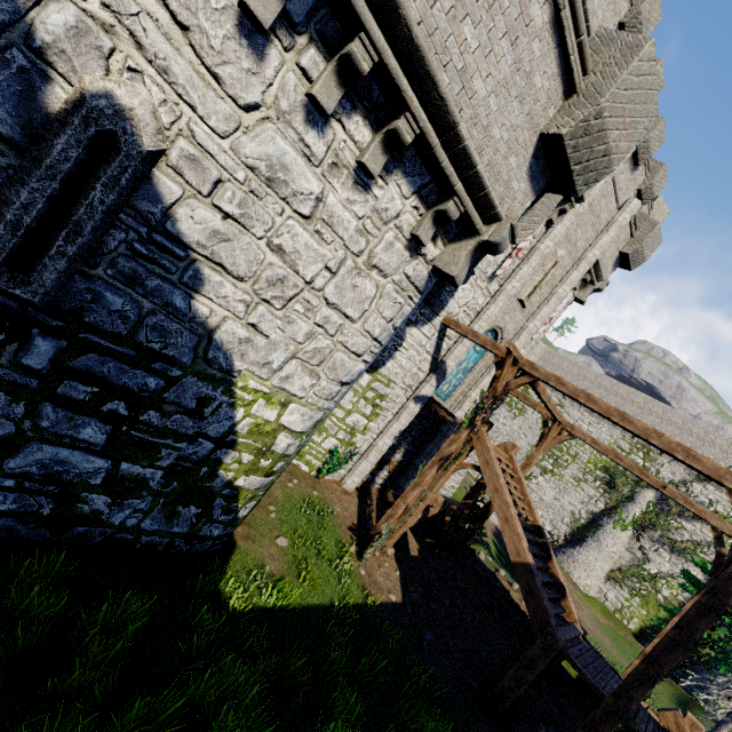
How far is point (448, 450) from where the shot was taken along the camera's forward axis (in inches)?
440

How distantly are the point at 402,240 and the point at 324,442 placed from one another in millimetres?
9246

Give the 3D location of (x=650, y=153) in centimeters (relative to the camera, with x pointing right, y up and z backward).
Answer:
(1517, 1132, -1953)

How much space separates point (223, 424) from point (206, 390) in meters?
0.75

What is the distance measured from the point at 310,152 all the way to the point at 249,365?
3.17 metres

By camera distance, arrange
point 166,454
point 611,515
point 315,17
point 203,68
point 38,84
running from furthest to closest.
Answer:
point 611,515 → point 166,454 → point 315,17 → point 203,68 → point 38,84

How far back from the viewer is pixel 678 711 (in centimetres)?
921

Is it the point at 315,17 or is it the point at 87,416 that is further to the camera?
the point at 87,416

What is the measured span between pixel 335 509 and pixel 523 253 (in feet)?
38.9

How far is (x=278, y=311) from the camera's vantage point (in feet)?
18.5

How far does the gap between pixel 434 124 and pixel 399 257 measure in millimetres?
1973

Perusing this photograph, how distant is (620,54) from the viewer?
5.70 m

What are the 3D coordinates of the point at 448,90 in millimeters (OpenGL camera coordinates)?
(1100, 3649, -4855)

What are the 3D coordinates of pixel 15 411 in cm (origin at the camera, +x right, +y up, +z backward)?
(-428, -55, -447)

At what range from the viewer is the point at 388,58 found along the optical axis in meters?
4.36

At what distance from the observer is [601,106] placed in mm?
5574

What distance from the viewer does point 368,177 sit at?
5.31m

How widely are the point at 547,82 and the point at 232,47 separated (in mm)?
4643

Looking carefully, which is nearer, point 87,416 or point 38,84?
point 38,84

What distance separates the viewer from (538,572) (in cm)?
1095

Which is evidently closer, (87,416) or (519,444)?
(87,416)

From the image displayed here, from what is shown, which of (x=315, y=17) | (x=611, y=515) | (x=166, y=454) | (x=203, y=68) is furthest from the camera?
(x=611, y=515)

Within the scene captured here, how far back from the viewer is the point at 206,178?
4359mm
